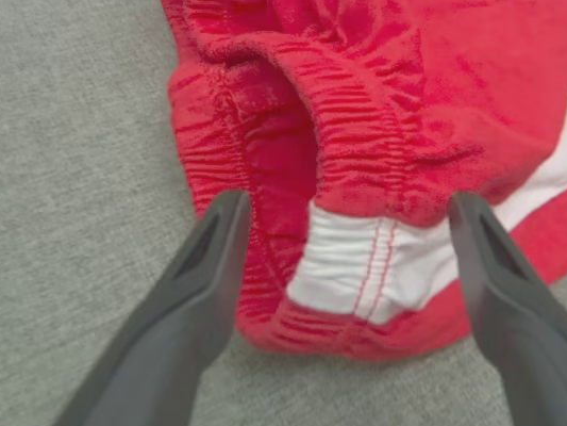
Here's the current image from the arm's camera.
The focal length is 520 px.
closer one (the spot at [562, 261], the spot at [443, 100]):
The spot at [443, 100].
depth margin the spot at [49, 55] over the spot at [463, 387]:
2.3 inches.
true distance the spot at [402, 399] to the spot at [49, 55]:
6.5 inches.
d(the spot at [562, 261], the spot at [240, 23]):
5.0 inches.
